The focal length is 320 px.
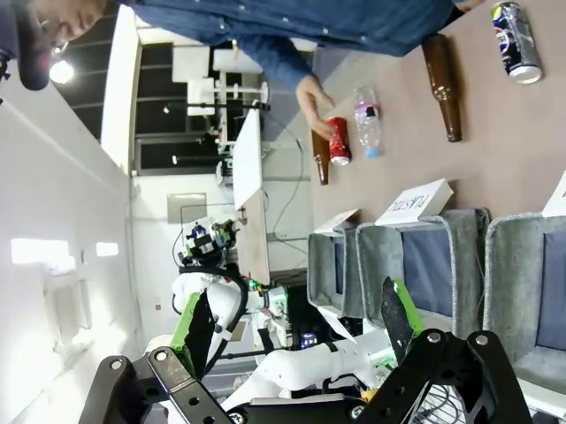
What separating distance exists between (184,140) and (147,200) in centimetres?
110.9

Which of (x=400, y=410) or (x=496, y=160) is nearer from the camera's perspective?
(x=400, y=410)

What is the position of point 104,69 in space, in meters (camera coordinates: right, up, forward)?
(-2.693, 2.382, 4.141)

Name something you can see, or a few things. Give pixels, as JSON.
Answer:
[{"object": "black can", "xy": [516, 42]}, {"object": "red can", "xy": [339, 140]}]

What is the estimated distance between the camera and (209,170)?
4.85 metres

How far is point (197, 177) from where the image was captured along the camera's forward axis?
4829mm

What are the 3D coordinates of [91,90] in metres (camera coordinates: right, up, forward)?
(-2.870, 2.029, 4.122)

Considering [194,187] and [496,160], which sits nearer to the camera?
[496,160]

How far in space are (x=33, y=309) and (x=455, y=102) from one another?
106.68 inches

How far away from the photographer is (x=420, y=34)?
47.4 cm

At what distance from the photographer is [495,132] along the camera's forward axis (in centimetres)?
38.8

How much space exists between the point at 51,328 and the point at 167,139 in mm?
3423

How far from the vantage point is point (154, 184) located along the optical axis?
473.2 centimetres

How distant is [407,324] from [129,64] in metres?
5.35

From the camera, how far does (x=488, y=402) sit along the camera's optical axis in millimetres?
68

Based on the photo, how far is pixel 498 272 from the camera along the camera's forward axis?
0.30m

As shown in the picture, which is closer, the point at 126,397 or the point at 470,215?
the point at 126,397

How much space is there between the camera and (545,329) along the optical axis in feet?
0.97
